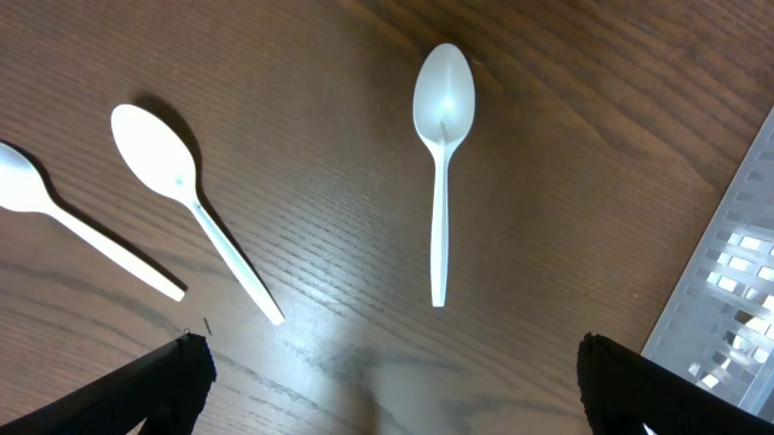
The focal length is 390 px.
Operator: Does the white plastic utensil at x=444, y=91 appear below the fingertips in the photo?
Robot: No.
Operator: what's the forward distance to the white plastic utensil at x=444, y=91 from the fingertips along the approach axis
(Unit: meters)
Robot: 0.177 m ahead.
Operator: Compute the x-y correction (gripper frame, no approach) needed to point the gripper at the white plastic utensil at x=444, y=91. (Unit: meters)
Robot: The gripper should go 0.034 m right and 0.037 m up.
